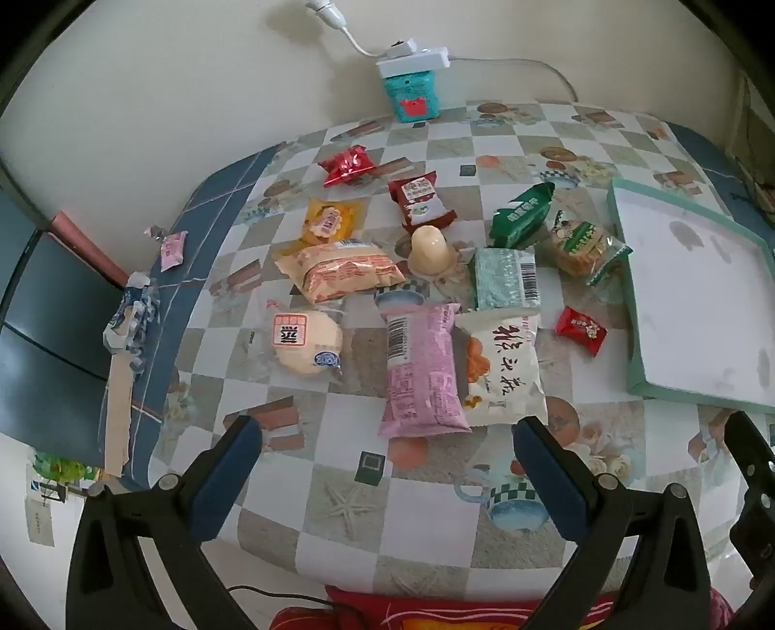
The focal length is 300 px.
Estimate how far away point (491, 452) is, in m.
0.19
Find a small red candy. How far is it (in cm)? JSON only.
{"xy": [574, 324], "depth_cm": 19.7}
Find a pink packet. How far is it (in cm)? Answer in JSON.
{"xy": [424, 403], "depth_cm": 18.3}
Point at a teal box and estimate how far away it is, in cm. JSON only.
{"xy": [412, 92], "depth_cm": 35.3}
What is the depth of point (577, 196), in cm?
25.6
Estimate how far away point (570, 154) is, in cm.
28.4
